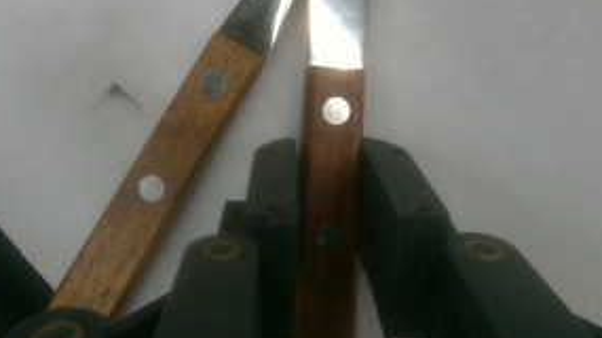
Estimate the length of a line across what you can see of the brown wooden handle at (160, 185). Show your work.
Actual size ~ 1.4 cm
Edges: (131, 167), (185, 200)
Apparent size = sqrt((185 - 131)**2 + (200 - 167)**2) = 63 px
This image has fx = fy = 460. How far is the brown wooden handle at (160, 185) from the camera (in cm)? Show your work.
Depth = focal length * actual size / apparent size = 460 * 1.4 / 63 = 10.2 cm
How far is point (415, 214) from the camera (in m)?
0.070
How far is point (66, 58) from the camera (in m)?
0.116
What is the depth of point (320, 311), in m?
0.088
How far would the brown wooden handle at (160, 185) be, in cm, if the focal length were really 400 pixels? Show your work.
Depth = focal length * actual size / apparent size = 400 * 1.4 / 63 = 8.9 cm
